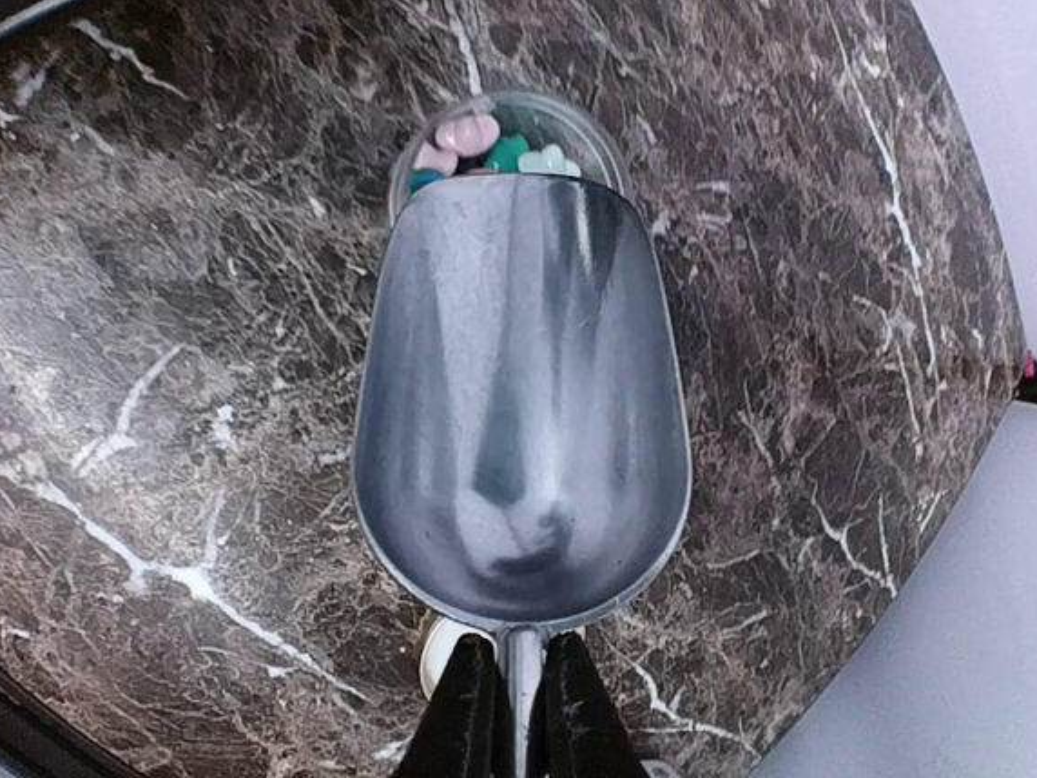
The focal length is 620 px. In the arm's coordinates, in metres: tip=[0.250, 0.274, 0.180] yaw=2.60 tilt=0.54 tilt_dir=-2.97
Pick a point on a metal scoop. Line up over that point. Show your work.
Metal scoop: at (519, 398)
Spot straight below the gripper: (351, 434)
Gap right in the image ≈ 0.009 m
Gap up in the image ≈ 0.041 m
Image right, in the arm's axes = (cos(yaw), sin(yaw)) = (cos(2.60), sin(2.60)) = (-0.857, 0.516)
Image up, in the arm's axes = (-sin(yaw), cos(yaw)) = (-0.516, -0.857)
Move = gap right × image right + gap up × image up = 0.009 × (-0.857, 0.516) + 0.041 × (-0.516, -0.857) = (-0.029, -0.030) m
Target = tip + move = (0.250, 0.274) + (-0.029, -0.030) = (0.221, 0.244) m
Distance to move = √((-0.029)² + (-0.030)²) = 0.042 m
Already lined up (within 0.02 m)? 0.042 ≥ 0.02, so no
